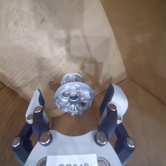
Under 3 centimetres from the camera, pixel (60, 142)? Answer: No
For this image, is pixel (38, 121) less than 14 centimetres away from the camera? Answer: Yes
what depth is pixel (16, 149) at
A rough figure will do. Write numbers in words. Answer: Six centimetres
